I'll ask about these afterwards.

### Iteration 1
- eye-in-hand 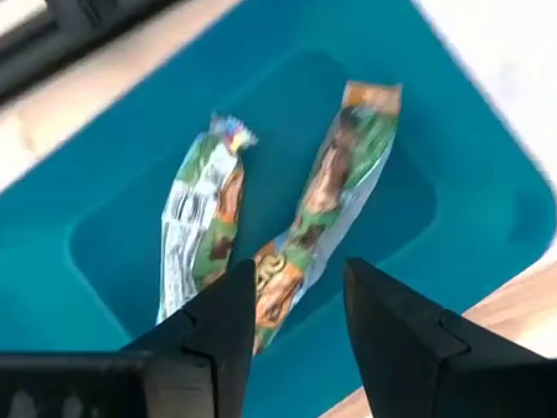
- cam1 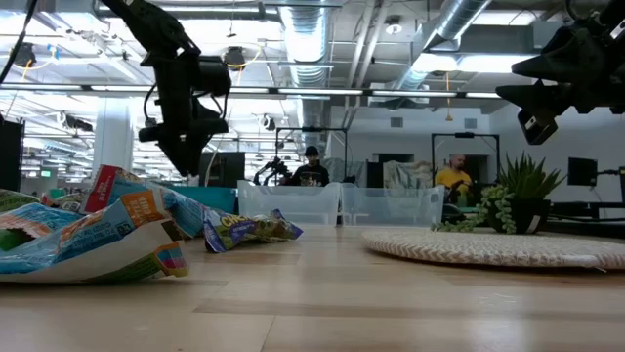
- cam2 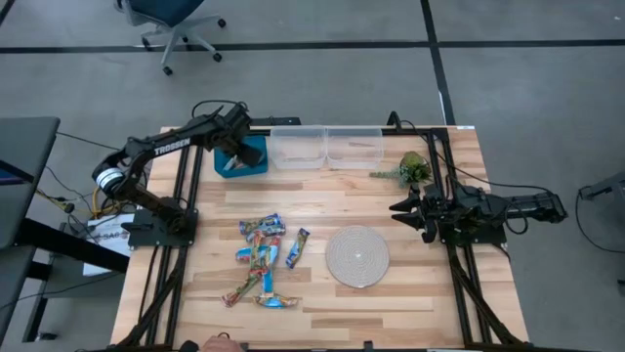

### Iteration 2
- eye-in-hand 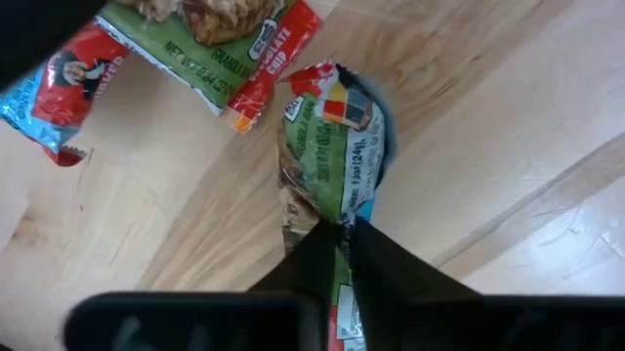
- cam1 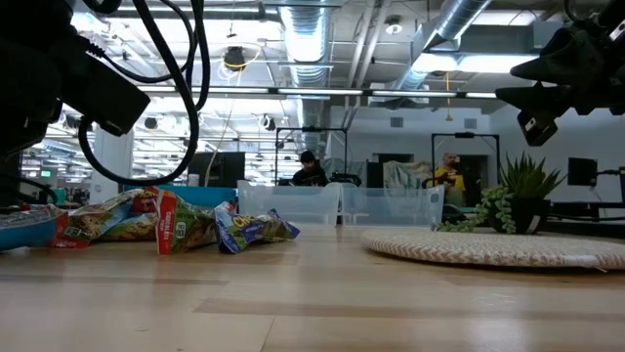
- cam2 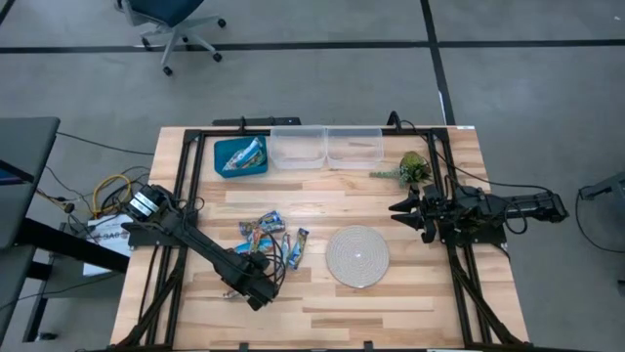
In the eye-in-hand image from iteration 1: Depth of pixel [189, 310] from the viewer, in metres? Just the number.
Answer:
0.074
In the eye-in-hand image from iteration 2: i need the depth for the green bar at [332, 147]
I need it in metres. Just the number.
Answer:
0.093
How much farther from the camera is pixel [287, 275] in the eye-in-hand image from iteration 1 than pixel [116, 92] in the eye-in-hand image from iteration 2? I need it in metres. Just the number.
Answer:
0.065
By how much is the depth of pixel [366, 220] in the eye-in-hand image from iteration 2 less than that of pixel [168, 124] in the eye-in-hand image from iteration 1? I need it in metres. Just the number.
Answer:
0.080
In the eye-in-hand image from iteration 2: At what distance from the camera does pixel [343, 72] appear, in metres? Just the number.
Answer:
0.089
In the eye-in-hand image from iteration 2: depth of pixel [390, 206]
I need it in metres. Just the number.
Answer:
0.117
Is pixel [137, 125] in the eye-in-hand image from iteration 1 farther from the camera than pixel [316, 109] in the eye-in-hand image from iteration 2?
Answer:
yep
